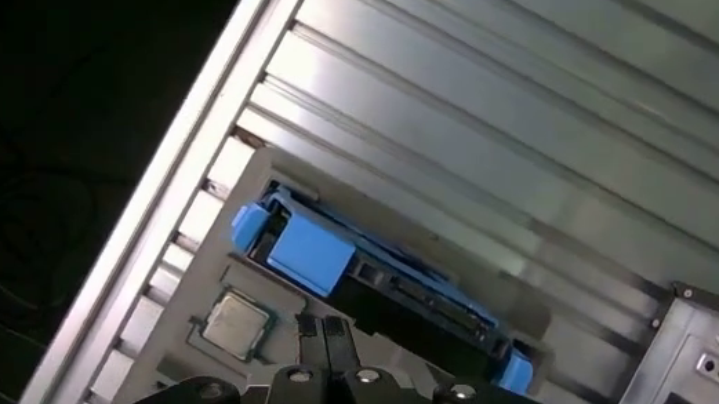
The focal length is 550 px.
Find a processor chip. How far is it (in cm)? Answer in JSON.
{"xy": [236, 326], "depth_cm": 33.5}
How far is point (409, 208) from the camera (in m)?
0.356
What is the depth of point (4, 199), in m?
1.195
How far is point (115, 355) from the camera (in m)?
0.355
